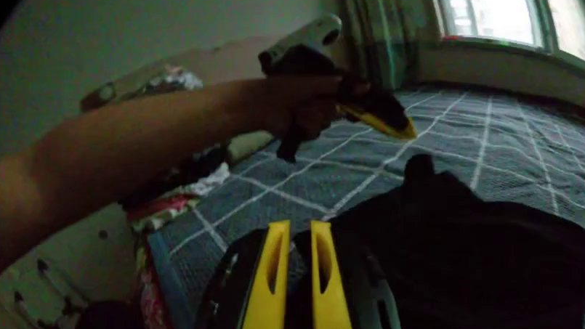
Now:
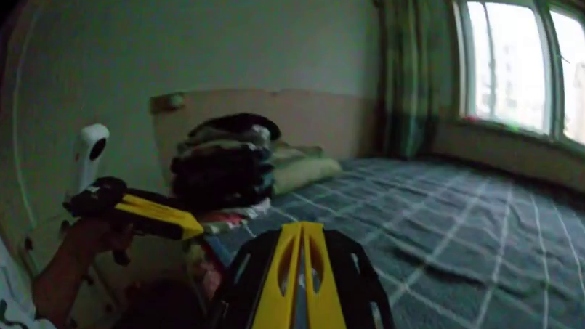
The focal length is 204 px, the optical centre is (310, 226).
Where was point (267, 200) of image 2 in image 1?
[224, 167]
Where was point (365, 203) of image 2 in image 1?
[352, 141]
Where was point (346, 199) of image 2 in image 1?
[325, 142]
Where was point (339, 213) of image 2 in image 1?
[317, 161]
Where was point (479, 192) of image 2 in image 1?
[488, 111]
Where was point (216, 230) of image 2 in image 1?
[158, 224]
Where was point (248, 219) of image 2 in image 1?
[198, 198]
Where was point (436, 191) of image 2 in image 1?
[439, 114]
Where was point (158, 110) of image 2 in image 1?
[87, 109]
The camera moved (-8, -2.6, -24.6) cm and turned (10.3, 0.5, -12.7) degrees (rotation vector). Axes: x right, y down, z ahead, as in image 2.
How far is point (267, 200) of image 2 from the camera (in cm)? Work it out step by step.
In image 1: (224, 167)
Lens distortion: too large to triangulate
Estimated depth ≈ 95.4 cm
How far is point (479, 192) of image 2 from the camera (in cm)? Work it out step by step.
In image 1: (488, 111)
Lens distortion: too large to triangulate
Estimated depth ≈ 104.1 cm
